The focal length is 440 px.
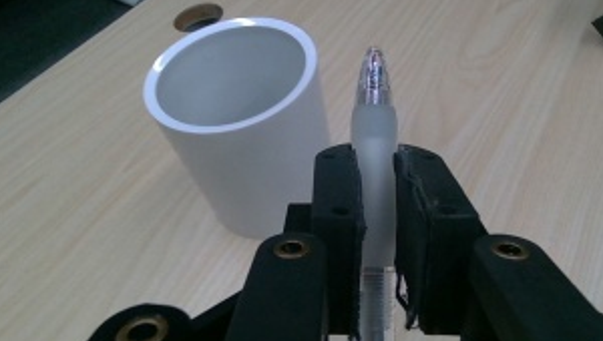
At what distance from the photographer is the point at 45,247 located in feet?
0.965

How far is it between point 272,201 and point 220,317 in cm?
16.9

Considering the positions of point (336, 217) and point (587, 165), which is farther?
point (587, 165)

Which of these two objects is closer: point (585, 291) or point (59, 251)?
point (585, 291)

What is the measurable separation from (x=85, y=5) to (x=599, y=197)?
2122 mm

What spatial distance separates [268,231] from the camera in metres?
0.260

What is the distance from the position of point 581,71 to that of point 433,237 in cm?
30.1

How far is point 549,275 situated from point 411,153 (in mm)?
46

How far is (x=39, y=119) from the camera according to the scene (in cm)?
38.1

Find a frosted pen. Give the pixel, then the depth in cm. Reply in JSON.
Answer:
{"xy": [372, 161], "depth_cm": 11.3}

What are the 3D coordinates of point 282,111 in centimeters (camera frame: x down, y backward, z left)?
(-2.6, -19.4, 0.8)

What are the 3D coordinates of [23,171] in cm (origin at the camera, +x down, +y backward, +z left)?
(0.1, -34.3, 20.7)

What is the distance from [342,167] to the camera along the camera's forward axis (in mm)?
97

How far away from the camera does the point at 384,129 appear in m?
0.118

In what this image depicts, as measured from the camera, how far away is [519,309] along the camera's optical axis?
57 mm

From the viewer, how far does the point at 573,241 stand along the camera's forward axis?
22.6 cm

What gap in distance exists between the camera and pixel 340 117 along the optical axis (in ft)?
1.038

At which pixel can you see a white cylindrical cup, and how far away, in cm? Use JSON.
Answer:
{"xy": [238, 125], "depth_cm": 19.3}
